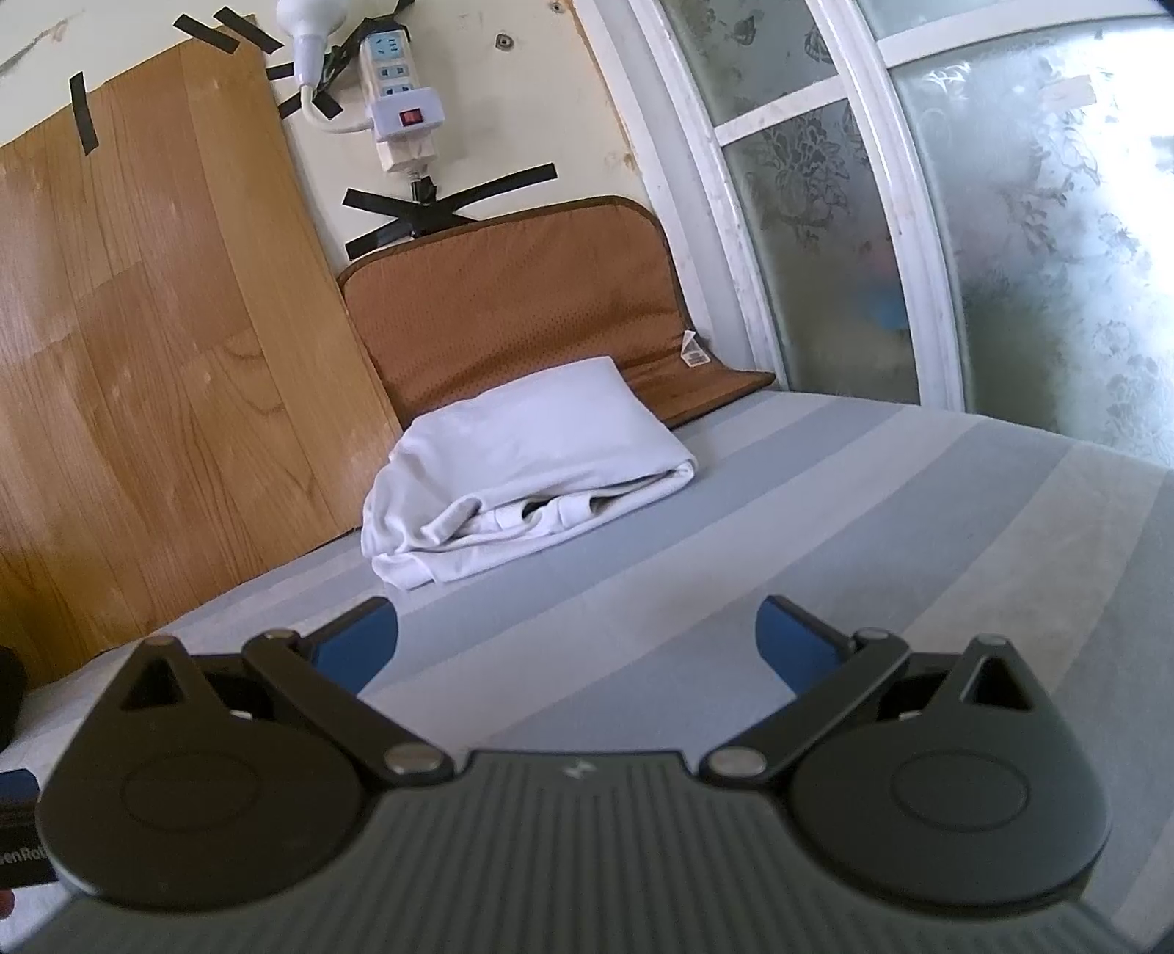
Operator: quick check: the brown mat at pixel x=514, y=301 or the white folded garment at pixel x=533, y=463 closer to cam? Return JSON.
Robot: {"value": "white folded garment"}
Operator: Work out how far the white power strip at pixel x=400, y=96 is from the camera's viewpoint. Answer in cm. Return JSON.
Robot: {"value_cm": 35.3}
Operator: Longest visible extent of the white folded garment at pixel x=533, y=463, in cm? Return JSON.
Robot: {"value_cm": 19.3}
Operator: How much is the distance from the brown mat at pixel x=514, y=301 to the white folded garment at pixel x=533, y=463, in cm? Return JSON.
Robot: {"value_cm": 20.5}
